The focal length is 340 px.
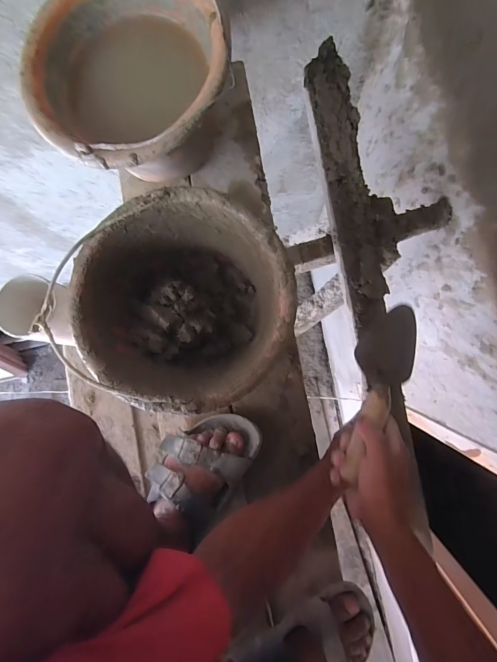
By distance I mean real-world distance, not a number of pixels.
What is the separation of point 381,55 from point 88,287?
75.3 cm

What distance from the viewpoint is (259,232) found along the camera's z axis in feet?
1.20

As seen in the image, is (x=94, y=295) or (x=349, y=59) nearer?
(x=94, y=295)

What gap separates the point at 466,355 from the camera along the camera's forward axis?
2.040ft

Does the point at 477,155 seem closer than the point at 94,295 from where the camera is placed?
No

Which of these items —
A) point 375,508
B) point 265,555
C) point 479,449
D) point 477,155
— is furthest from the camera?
point 479,449

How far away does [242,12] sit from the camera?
566mm

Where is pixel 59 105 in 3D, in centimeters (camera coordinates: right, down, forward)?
(-25.8, -30.7, 45.4)

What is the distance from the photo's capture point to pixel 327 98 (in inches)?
21.42

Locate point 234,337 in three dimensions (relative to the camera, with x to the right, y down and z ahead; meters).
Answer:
(-0.021, 0.008, 0.499)

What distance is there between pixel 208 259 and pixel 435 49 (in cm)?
47.5

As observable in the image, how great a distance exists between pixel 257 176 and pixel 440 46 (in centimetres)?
32.5

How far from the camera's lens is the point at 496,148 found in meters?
0.44

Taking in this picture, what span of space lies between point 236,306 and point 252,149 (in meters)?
0.26

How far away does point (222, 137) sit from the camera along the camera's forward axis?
546 millimetres

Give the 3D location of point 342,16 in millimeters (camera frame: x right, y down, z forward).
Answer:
(170, -572, 615)

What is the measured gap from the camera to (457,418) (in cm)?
70.2

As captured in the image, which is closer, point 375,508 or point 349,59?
point 375,508

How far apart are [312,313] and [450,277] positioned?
0.840 ft

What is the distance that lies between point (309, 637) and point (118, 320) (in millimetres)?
493

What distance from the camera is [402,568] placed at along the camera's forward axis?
14.09 inches

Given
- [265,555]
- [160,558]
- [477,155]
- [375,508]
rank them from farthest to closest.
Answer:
1. [477,155]
2. [375,508]
3. [265,555]
4. [160,558]

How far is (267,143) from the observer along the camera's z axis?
0.94 metres
